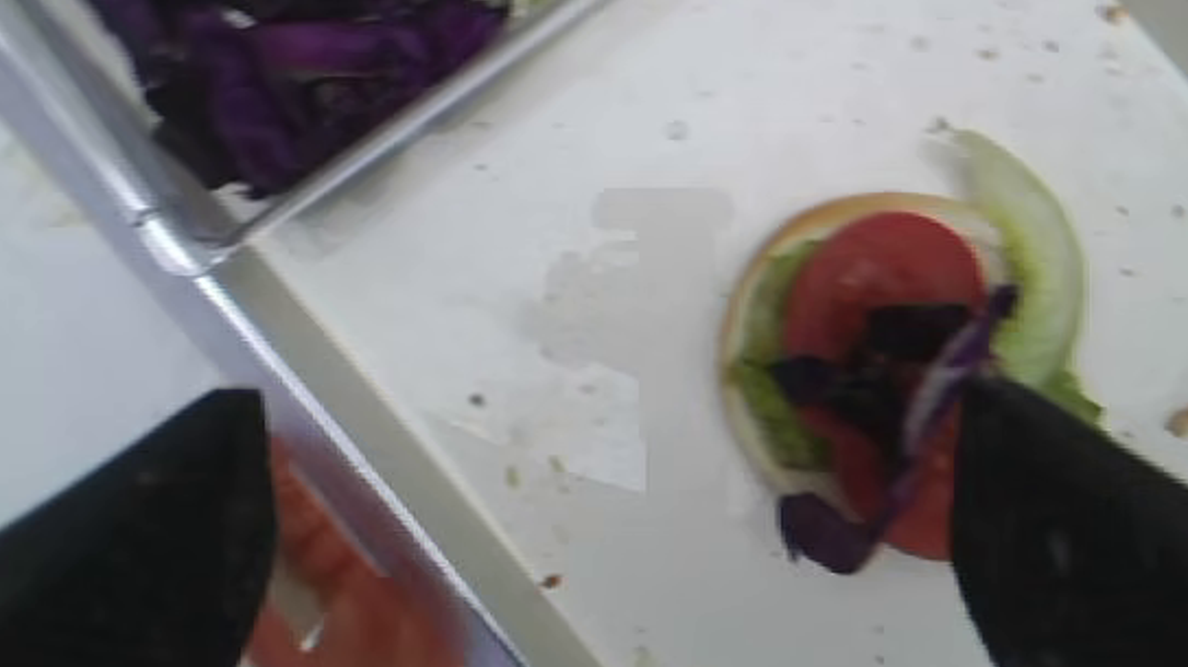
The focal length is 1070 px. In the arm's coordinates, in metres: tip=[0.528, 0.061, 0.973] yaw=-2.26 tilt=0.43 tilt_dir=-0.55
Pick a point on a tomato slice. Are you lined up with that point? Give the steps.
Tomato slice: at (893, 256)
Spot straight below the gripper: (645, 343)
Offset right in the picture ≈ 0.064 m
Offset up in the picture ≈ 0.024 m
Picture right, in the arm's axes = (cos(yaw), sin(yaw)) = (cos(-2.26), sin(-2.26)) = (-0.636, -0.772)
Picture up, in the arm's axes = (-sin(yaw), cos(yaw)) = (0.772, -0.636)
Move = offset right × picture right + offset up × picture up = 0.064 × (-0.636, -0.772) + 0.024 × (0.772, -0.636) = (-0.022, -0.065) m
Target = tip + move = (0.528, 0.061) + (-0.022, -0.065) = (0.506, -0.004) m
Distance to move = √((-0.022)² + (-0.065)²) = 0.069 m
Lined up (within 0.02 m)? 0.069 ≥ 0.02, so no
